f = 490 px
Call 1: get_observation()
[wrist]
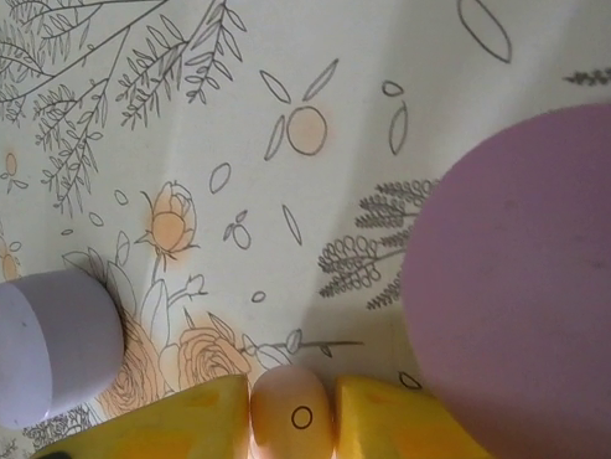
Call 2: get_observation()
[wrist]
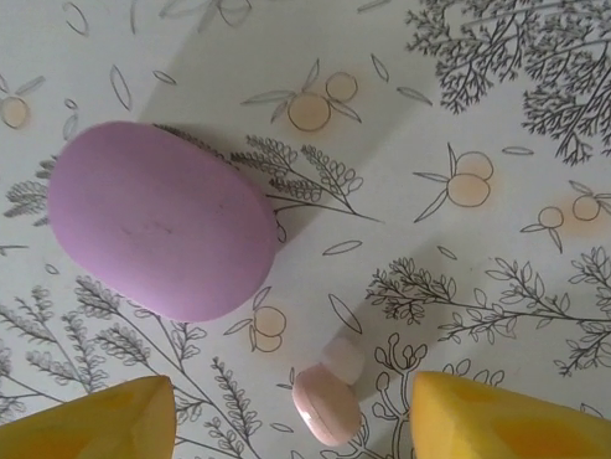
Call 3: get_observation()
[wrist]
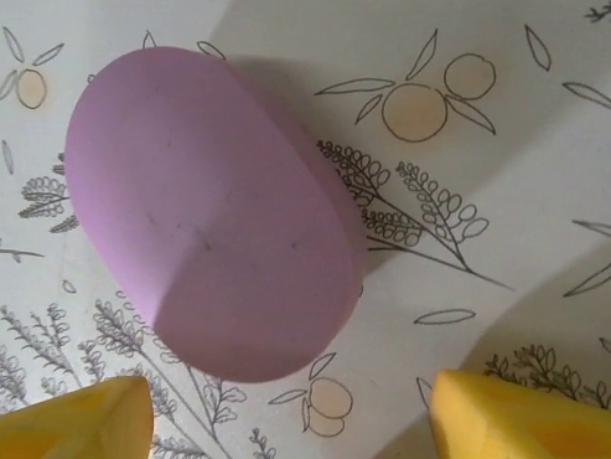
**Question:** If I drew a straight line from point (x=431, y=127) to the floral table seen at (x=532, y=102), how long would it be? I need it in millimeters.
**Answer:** approximately 17 mm

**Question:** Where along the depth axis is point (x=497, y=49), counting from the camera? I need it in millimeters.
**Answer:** approximately 83 mm

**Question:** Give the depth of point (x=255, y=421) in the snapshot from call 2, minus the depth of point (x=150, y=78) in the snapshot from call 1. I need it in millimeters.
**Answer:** 28 mm

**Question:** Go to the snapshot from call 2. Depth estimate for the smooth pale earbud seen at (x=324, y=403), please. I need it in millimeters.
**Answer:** approximately 127 mm

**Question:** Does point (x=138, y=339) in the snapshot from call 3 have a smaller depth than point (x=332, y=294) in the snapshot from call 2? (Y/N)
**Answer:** Y

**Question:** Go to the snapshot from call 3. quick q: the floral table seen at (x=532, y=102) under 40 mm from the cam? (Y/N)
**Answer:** N

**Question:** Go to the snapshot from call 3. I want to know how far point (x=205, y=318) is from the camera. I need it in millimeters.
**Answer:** approximately 81 mm

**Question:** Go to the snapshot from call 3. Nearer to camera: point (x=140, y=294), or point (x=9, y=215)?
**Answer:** point (x=140, y=294)

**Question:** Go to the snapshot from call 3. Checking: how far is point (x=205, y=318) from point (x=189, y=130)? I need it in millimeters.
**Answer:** approximately 31 mm

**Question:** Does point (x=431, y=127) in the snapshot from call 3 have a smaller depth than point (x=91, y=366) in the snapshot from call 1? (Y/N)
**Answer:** Y

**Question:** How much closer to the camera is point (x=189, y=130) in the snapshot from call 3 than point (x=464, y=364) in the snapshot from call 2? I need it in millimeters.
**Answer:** 59 mm

